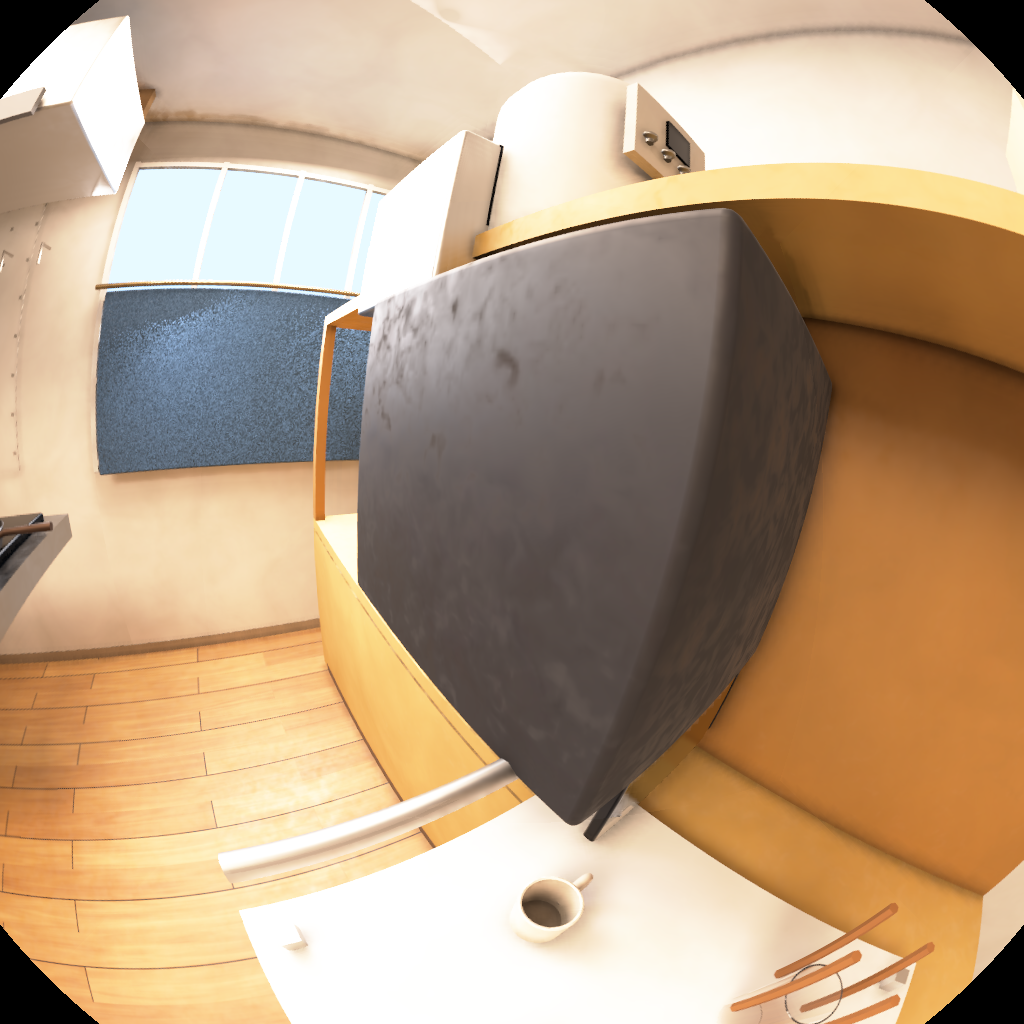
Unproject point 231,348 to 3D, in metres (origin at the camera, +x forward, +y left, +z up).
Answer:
(1.265, 1.169, 0.681)

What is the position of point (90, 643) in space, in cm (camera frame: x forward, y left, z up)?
(110.2, 213.9, -66.7)

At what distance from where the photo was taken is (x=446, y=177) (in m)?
0.458

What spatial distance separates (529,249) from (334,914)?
2.162ft

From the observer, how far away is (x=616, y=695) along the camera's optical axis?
220 millimetres

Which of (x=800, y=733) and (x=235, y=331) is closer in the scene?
(x=800, y=733)

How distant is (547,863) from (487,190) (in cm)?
96.0

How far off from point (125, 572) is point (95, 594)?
0.768 ft

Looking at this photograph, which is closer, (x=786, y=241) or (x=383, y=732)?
(x=786, y=241)

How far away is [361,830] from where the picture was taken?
8.73 inches

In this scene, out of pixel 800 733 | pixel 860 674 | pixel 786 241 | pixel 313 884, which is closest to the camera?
pixel 786 241

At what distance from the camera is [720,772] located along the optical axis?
0.546 m

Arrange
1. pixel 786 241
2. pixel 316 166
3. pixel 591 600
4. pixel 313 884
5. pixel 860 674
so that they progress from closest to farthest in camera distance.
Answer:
pixel 591 600 → pixel 786 241 → pixel 860 674 → pixel 313 884 → pixel 316 166

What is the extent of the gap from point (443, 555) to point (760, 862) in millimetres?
665

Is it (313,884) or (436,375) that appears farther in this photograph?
(313,884)

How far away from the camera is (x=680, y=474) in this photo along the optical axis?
18.2 centimetres

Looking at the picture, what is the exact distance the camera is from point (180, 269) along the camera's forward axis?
1.025 meters

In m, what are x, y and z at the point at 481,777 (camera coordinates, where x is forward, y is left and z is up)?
(0.297, 0.027, -0.236)

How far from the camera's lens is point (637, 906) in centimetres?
28.6

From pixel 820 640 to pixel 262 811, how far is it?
1.604 metres

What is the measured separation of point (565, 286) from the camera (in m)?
0.226

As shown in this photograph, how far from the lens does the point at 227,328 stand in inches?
48.16

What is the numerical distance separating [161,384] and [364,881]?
177.5 centimetres
